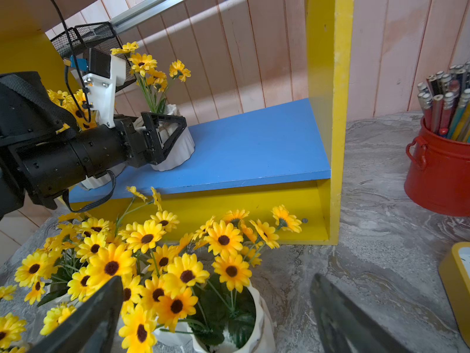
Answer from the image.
How far off is the blue board seen at (260, 147) from the hand's fingertips? 245 mm
In the direction the gripper is pointing, how far off is the red pencil cup seen at (450, 159)? 170 mm
What's the horizontal offset of the red pencil cup seen at (450, 159) from the tool tip in this view? 292 mm to the right
